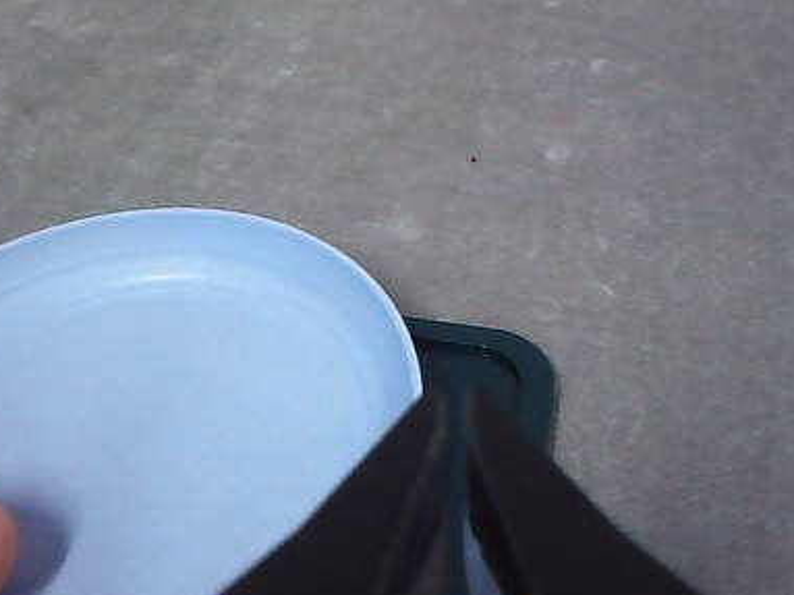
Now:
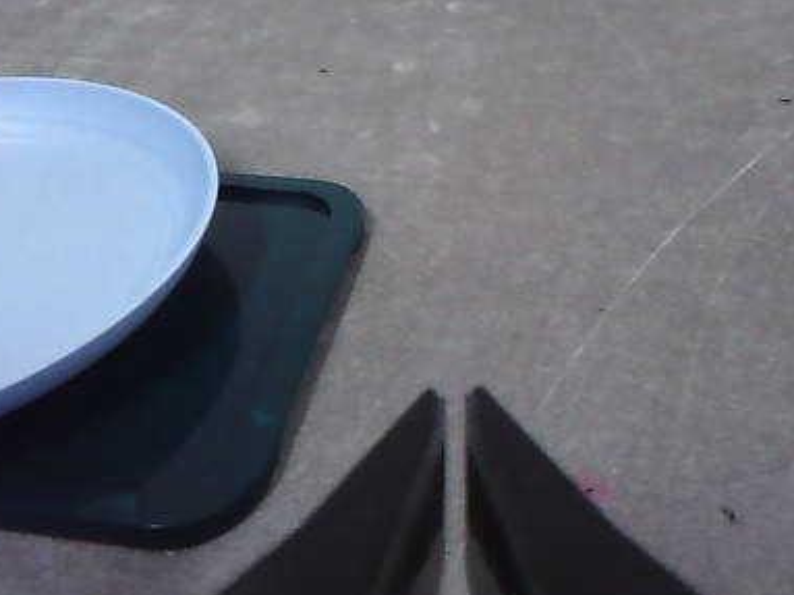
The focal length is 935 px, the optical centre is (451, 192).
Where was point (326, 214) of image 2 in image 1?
[516, 381]
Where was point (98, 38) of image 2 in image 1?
[236, 111]
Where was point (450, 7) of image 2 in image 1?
[595, 67]
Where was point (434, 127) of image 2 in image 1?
[602, 243]
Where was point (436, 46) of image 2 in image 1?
[587, 125]
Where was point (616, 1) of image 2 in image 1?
[770, 59]
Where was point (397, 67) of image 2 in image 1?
[550, 155]
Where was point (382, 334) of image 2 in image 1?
hidden
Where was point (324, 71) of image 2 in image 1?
[475, 160]
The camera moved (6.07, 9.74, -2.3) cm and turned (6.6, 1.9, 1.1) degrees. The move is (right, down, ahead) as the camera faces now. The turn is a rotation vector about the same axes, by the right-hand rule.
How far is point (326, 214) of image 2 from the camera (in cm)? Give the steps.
Match in image 1: (516, 381)
Lens distortion: small
Without the rotation = (516, 381) rotated by (-6.6, -1.9, -1.1) degrees = (491, 495)
Parallax in y = 495 − 214 = 281 px
Pixels from centre = 495 − 192 = 303 px
Depth = (focal length × move down − pixels from centre × move ahead) ÷ parallax = (935 × 9.74 − 303 × (-2.3)) ÷ 281 = (9106.9 − (-696.9)) ÷ 281 = 9803.8 ÷ 281 = 34.9 cm
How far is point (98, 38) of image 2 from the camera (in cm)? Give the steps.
Match in image 1: (236, 111)
Lens distortion: small
Without the rotation = (236, 111) rotated by (-6.6, -1.9, -1.1) degrees = (203, 223)
Parallax in y = 223 − 38 = 185 px
Pixels from centre = 223 − 192 = 31 px
Depth = (focal length × move down − pixels from centre × move ahead) ÷ parallax = (935 × 9.74 − 31 × (-2.3)) ÷ 185 = (9106.9 − (-71.3)) ÷ 185 = 9178.2 ÷ 185 = 49.6 cm
